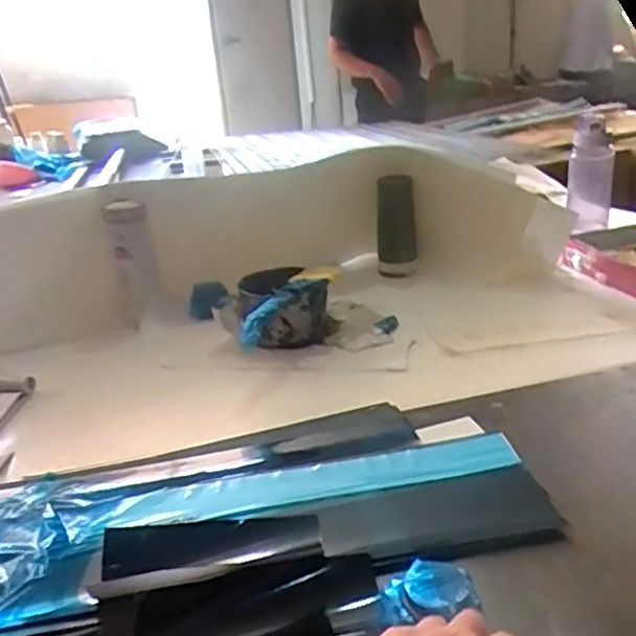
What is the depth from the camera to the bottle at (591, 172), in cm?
122.4
